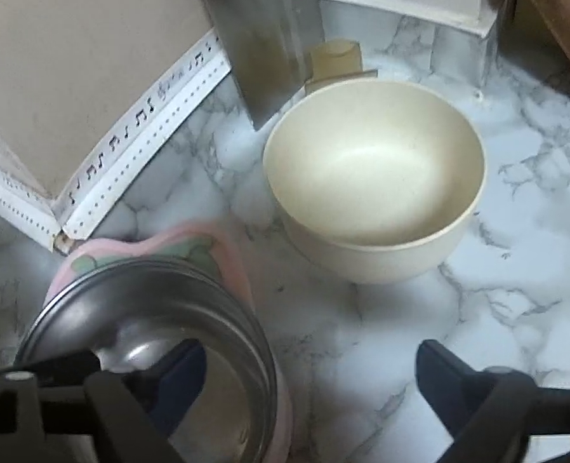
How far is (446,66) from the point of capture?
314mm

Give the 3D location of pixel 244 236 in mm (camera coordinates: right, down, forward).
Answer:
(-25, 3, 291)

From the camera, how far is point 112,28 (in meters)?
0.23

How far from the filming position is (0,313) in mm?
298

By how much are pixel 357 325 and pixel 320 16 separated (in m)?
0.23

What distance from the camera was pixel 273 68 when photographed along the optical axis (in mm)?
318

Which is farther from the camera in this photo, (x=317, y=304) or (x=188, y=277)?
(x=317, y=304)

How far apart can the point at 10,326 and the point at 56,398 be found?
0.26 metres

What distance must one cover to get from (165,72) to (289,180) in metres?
0.10

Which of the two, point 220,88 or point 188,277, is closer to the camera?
point 188,277

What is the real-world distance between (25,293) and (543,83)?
1.370ft

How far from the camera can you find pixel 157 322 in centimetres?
20.0

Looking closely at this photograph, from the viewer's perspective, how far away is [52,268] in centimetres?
30.7

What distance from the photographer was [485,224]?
0.26 m

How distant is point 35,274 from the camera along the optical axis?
30.9 cm

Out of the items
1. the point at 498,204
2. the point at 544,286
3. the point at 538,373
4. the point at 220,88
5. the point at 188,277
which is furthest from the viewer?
the point at 220,88

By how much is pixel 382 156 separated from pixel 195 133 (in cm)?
12.1

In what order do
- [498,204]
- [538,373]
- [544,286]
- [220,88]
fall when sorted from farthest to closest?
[220,88] > [498,204] > [544,286] > [538,373]

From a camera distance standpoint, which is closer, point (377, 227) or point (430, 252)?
point (430, 252)

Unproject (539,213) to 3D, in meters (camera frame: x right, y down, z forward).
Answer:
(0.155, -0.011, 0.260)

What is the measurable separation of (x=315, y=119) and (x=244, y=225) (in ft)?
0.26

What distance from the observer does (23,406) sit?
74 millimetres

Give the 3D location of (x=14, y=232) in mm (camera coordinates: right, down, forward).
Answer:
(-218, 0, 336)
